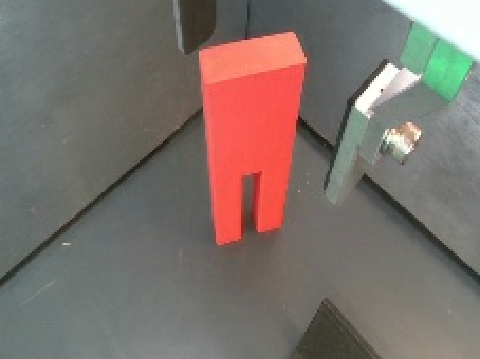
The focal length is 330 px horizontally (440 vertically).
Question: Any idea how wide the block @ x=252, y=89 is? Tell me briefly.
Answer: 6.3 centimeters, roughly.

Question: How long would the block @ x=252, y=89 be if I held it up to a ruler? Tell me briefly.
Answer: around 15.0 centimeters

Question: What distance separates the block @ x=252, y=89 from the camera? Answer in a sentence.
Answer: I'd say 20.3 centimeters.

